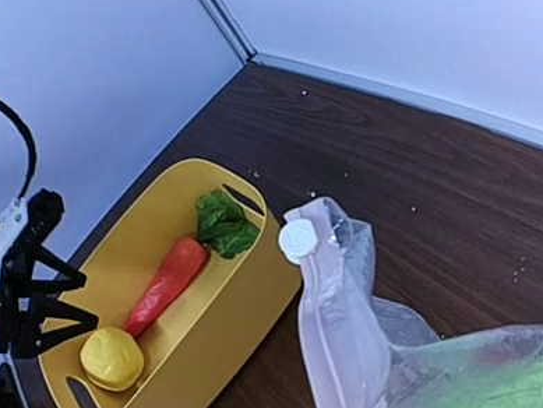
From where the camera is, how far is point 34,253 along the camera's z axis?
15.94 inches

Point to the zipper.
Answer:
(316, 320)

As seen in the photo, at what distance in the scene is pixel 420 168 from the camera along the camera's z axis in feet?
1.753

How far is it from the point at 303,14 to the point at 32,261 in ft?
1.697

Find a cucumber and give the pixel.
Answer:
[518,393]

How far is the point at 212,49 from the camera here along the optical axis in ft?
2.975

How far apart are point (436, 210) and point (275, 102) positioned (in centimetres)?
36.0

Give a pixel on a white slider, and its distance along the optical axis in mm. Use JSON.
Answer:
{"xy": [298, 239], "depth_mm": 171}

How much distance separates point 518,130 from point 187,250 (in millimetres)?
428

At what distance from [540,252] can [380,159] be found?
0.768 feet

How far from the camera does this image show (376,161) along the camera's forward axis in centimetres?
57.4

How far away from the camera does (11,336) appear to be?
36.4cm

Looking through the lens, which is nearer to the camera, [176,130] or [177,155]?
[177,155]

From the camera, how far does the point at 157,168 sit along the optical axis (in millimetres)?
832

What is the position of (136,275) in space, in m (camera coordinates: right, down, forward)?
(-0.177, 0.092, 0.595)

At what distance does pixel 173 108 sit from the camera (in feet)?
2.954

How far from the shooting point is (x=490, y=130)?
51.3cm

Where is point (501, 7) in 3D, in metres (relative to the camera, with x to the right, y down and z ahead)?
(0.221, -0.194, 0.398)

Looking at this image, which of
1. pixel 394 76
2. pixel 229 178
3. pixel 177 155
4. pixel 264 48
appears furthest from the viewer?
pixel 264 48

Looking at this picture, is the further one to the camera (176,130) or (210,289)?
(176,130)
